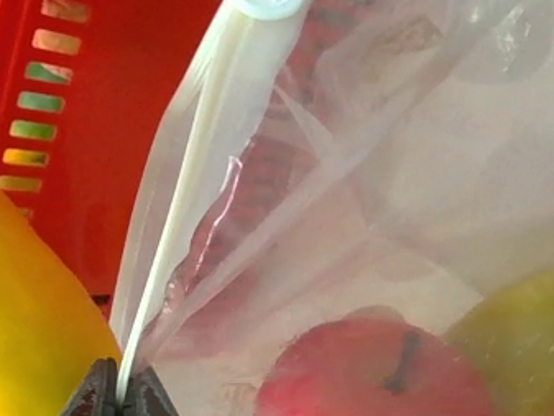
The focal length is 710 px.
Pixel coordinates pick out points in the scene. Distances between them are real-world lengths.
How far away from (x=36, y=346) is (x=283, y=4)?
0.08 m

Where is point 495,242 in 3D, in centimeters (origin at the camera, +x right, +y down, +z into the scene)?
(6.1, 1.1, 21.7)

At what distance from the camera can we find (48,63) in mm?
333

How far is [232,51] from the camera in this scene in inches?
4.48

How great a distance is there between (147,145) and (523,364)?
240 mm

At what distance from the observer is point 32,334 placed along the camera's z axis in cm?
13.8

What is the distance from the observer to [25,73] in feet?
1.09

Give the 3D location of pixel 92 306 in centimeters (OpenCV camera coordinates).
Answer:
(-4.2, 2.2, 15.7)

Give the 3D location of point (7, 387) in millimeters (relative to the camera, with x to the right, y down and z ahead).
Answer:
(-53, 35, 132)

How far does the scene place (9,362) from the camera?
133mm

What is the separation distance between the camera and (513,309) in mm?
218

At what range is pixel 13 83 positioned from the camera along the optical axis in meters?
0.32

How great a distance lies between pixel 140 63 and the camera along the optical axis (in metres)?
0.36

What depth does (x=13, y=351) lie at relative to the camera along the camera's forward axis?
0.13 m
